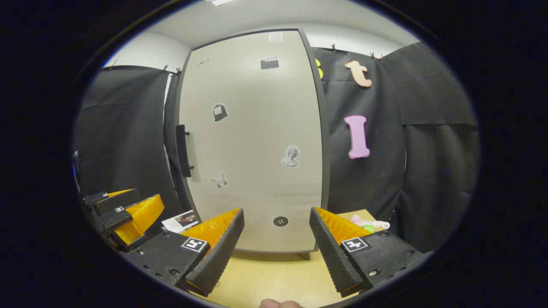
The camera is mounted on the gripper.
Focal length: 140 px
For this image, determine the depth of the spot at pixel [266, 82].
24.7 cm.
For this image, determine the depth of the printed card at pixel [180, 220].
38.6 cm.
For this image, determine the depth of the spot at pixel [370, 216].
49.9 cm.
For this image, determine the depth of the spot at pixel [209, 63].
24.9 cm.
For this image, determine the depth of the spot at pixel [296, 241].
29.3 cm.
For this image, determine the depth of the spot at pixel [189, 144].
28.7 cm.
